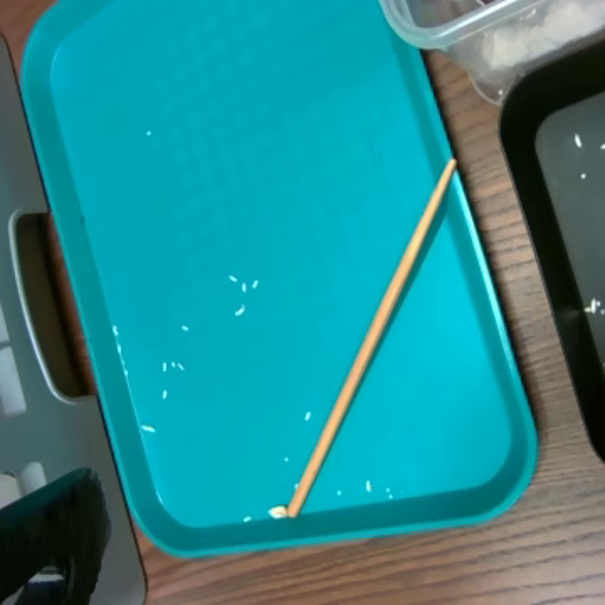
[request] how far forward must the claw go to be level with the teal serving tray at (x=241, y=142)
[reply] 29 cm
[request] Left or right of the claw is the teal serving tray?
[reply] left
